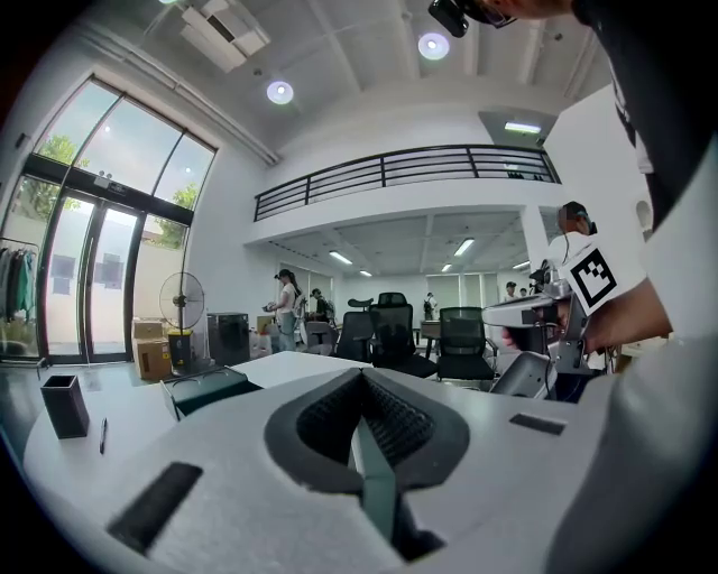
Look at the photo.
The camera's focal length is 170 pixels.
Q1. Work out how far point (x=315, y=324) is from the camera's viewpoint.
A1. 2.04 metres.

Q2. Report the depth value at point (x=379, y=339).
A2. 1.78 metres.

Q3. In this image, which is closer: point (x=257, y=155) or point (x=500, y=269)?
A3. Point (x=257, y=155).

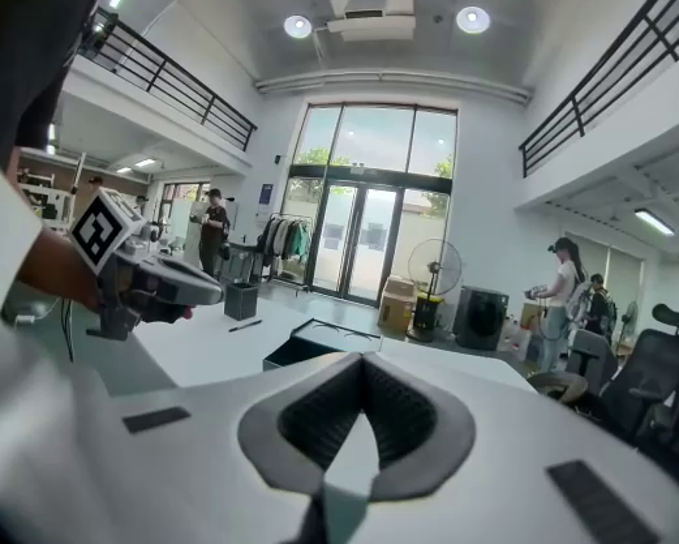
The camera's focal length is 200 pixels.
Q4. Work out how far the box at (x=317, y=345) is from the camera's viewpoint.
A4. 0.52 metres.

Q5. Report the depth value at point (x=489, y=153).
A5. 2.80 metres.

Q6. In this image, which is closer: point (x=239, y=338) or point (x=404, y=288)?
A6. Point (x=239, y=338).

